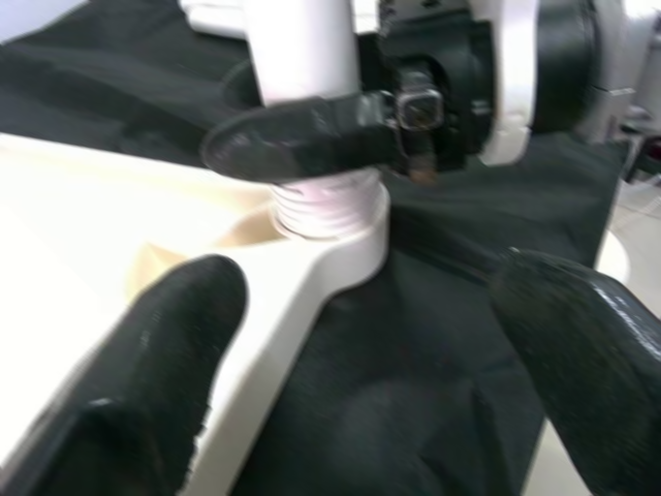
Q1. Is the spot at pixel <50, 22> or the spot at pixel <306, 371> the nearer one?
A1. the spot at pixel <306, 371>

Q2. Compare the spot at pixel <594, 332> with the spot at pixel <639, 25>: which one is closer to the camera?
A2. the spot at pixel <594, 332>

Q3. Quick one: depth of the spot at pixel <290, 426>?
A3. ~7 inches

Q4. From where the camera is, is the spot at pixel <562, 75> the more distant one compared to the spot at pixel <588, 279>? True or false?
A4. true

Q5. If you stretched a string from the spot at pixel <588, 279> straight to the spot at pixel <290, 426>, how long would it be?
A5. ~5 inches

